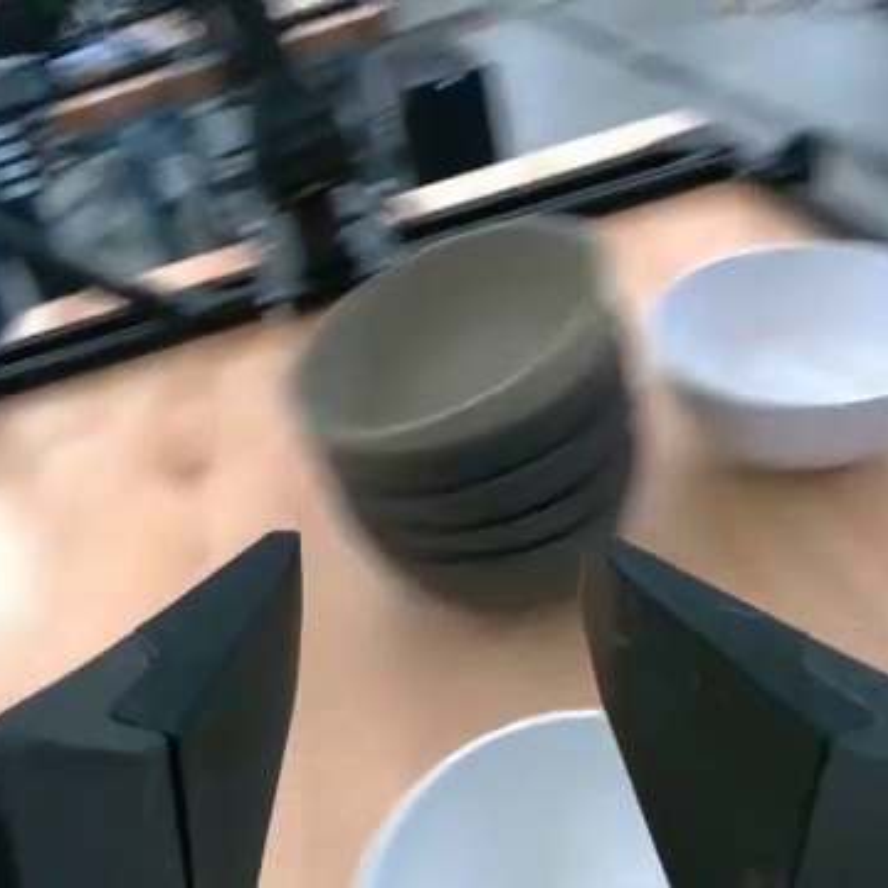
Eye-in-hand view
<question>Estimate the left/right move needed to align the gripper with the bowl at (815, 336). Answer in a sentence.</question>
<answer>That's 24.1 cm right.</answer>
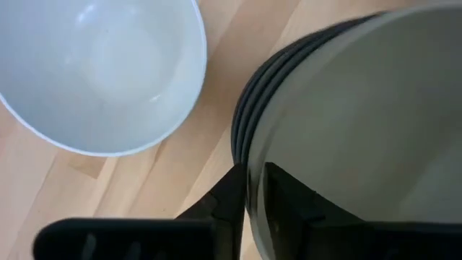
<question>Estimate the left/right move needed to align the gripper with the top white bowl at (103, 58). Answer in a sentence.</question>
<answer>That's 13.2 cm left.</answer>
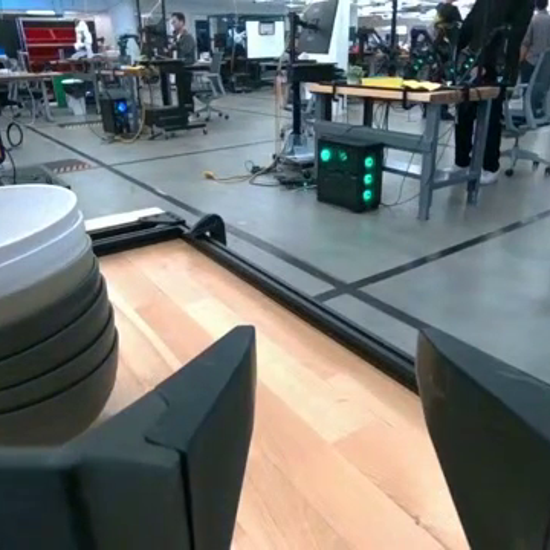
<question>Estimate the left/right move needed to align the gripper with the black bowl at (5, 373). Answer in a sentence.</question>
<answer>That's 17.2 cm left.</answer>
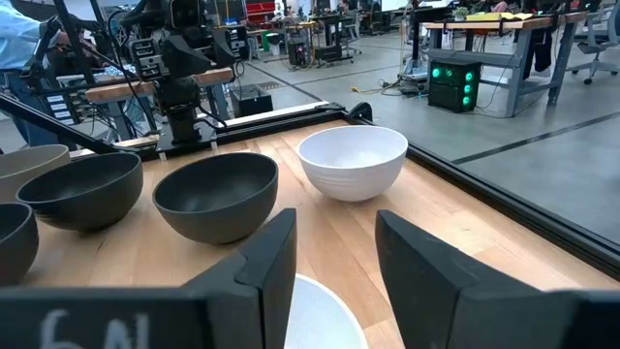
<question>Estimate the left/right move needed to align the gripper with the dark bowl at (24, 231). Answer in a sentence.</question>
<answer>That's 31.1 cm left.</answer>
